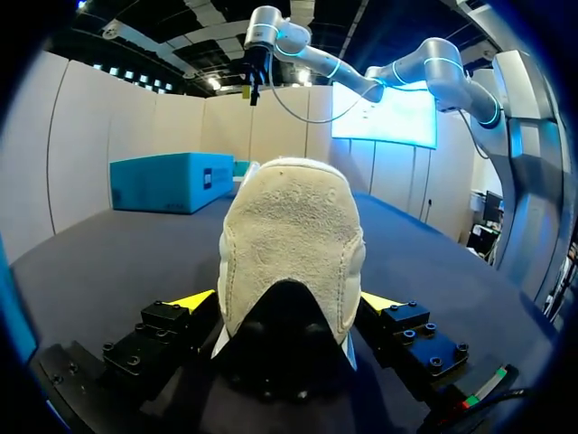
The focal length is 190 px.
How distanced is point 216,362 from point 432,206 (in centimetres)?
270.6

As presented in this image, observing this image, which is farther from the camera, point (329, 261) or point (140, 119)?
point (140, 119)

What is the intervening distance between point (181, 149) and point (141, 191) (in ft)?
7.79

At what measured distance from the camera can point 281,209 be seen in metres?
0.06

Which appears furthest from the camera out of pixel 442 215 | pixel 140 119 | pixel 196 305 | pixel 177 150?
pixel 177 150

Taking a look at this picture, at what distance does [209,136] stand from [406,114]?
8.089ft

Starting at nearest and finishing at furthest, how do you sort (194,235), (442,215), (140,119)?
(194,235)
(140,119)
(442,215)

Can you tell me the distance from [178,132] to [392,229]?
2.74 metres

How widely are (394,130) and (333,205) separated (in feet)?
5.88

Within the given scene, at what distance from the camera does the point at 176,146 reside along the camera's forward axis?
2.17 meters

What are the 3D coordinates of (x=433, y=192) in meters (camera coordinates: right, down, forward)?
(1.882, -0.376, 1.899)

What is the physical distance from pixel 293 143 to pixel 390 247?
210.8 centimetres

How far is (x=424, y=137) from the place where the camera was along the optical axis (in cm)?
118.2

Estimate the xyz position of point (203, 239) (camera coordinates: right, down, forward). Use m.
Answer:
(-0.133, 0.028, 0.283)

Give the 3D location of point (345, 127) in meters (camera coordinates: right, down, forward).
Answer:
(0.577, -0.924, 1.668)

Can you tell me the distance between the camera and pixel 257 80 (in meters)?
0.45

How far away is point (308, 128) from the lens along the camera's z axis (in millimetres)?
2065

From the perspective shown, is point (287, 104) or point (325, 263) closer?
point (325, 263)

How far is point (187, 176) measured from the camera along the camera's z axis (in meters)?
0.37

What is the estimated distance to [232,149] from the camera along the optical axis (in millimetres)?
2371

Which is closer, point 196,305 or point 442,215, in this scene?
point 196,305

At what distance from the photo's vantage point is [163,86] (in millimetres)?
3222

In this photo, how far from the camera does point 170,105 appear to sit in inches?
73.00
